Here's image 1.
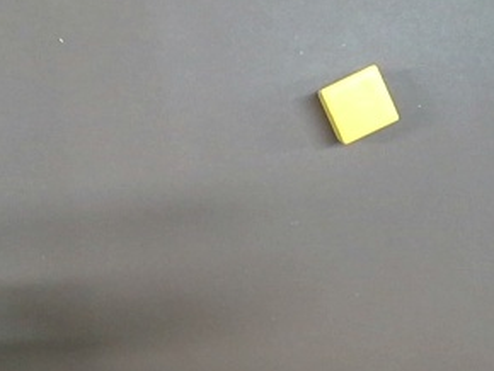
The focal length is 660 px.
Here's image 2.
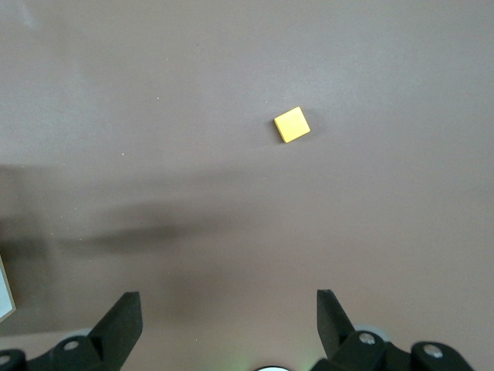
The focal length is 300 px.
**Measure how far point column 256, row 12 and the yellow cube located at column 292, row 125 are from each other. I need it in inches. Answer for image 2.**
It's about 8.7 inches.

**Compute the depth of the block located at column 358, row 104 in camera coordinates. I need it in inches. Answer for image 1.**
21.9 inches, roughly.

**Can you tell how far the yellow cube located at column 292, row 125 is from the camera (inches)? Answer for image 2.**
About 21.8 inches.

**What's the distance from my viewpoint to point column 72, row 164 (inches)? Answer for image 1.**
I'd estimate 24.0 inches.

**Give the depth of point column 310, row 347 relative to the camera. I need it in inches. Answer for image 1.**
24.3 inches.

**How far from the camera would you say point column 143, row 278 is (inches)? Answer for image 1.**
24.3 inches.

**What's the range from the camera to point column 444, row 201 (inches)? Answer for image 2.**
Point column 444, row 201 sits about 23.8 inches away.

